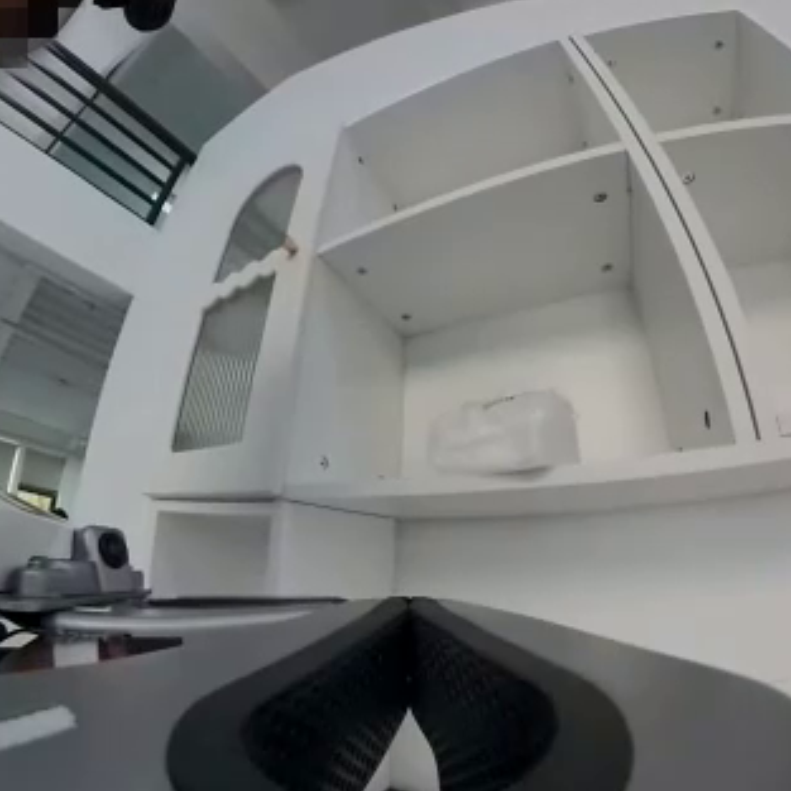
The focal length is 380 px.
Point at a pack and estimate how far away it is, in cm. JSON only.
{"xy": [504, 430], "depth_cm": 27.1}
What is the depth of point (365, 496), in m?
0.327
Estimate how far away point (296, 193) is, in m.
0.557
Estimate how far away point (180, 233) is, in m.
1.645
